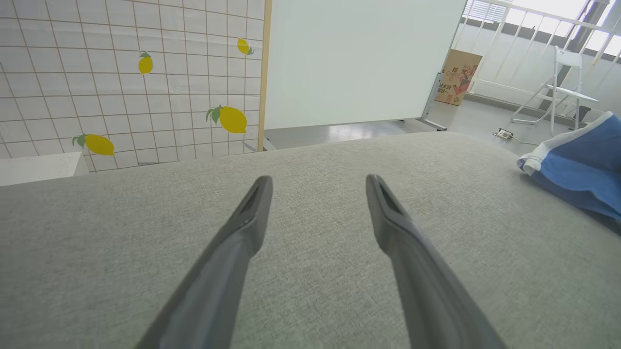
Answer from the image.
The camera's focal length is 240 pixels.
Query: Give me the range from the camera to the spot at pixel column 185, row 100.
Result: 623 mm
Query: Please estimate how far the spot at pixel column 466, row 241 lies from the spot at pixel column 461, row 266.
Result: 31 mm
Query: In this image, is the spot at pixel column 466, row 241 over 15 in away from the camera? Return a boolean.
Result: False
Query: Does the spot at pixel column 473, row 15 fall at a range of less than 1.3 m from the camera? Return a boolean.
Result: False
